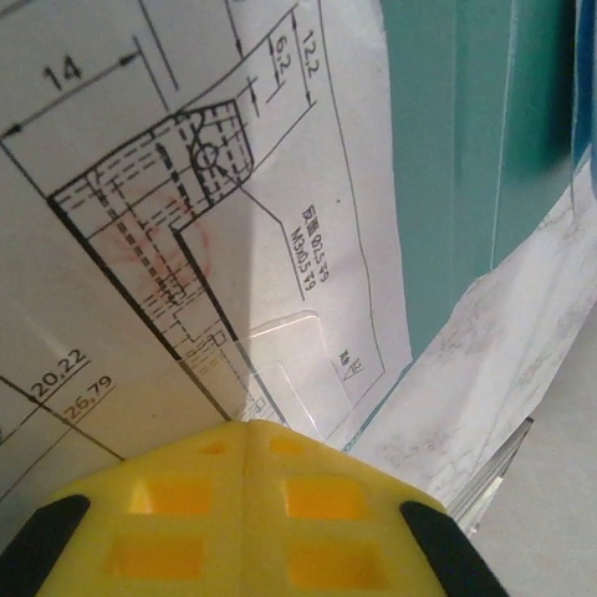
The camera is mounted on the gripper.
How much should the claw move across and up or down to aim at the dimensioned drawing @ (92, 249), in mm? left by 17 mm, then up by 51 mm
